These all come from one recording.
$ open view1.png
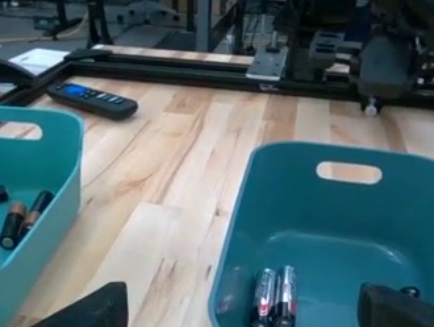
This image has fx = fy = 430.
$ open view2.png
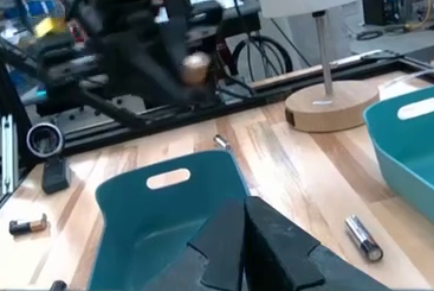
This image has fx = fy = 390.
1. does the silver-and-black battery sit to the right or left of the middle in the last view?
Right
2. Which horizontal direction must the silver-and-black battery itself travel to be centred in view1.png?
Left
